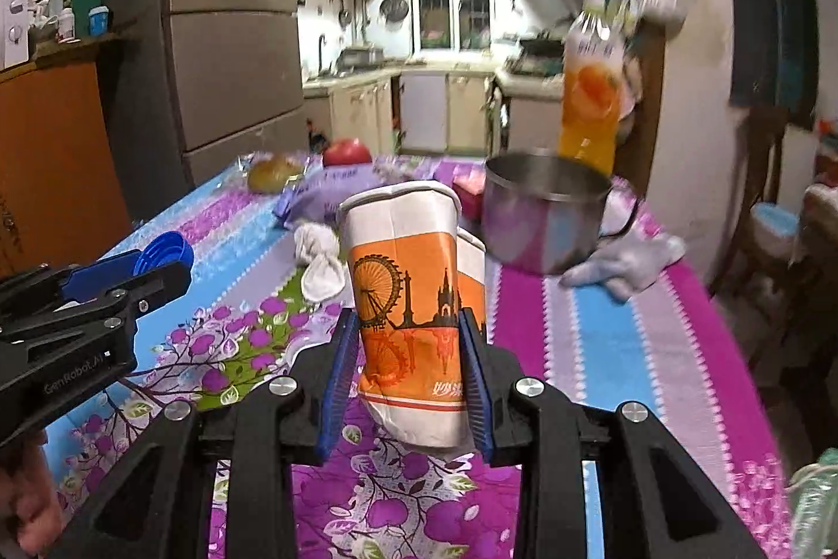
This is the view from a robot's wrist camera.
**Question:** Measure the width of the upright cup from the image.
1) 0.7 cm 2) 6.3 cm 3) 3.0 cm 4) 1.4 cm
**Answer:** 3) 3.0 cm

